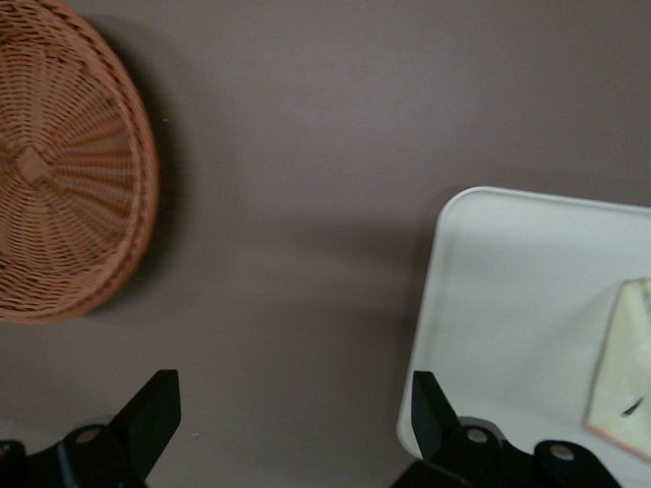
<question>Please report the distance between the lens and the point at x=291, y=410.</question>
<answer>It's 0.407 metres away.</answer>
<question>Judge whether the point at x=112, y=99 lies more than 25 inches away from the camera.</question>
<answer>no</answer>
